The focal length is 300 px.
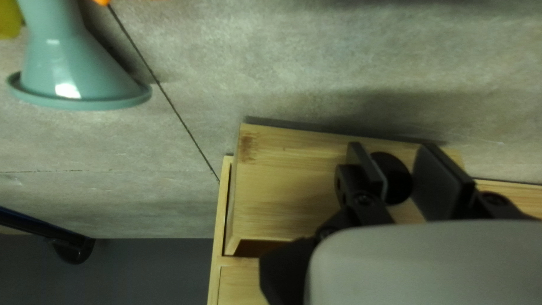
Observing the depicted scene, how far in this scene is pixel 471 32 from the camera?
5.26 inches

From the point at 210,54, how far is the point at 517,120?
196 millimetres

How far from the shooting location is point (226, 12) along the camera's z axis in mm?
127

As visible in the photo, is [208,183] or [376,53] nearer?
[376,53]

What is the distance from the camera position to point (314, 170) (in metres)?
0.181

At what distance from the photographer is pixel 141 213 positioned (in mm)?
408

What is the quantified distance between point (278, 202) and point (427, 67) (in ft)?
0.342

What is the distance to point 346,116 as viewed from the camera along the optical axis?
19.4 centimetres

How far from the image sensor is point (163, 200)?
0.361 metres

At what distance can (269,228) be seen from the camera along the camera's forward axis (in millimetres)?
158

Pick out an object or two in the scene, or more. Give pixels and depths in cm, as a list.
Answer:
- drawer knob (394, 179): 15.9 cm

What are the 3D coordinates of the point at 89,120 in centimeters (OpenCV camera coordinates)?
(-12.3, -2.2, 20.4)

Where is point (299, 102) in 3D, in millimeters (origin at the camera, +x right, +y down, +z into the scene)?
(17, -31, 182)

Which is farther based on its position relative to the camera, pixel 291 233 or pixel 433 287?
pixel 291 233

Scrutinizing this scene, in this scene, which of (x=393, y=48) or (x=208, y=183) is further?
(x=208, y=183)

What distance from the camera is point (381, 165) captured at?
0.164 m

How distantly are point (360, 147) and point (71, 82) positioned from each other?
0.125 m

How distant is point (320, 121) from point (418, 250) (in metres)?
0.134
